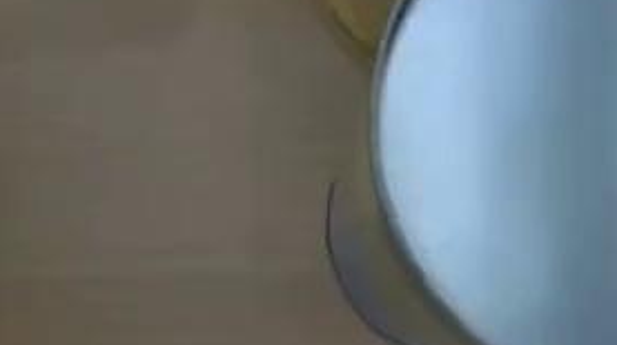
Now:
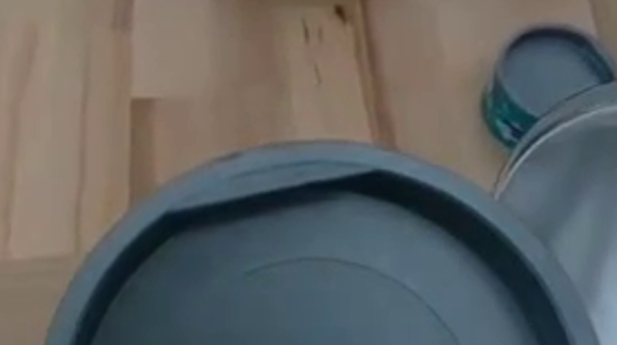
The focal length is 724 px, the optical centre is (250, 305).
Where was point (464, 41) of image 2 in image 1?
out of view
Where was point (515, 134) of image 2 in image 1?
out of view
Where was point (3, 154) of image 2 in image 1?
out of view
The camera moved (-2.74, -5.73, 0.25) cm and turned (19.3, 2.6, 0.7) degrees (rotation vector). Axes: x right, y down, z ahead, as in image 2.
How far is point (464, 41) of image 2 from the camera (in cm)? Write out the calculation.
In image 1: out of view, so can't triangulate
Depth by eye ~ 42.9 cm
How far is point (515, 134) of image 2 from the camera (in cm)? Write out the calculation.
In image 1: out of view, so can't triangulate
Depth by eye ~ 39.3 cm
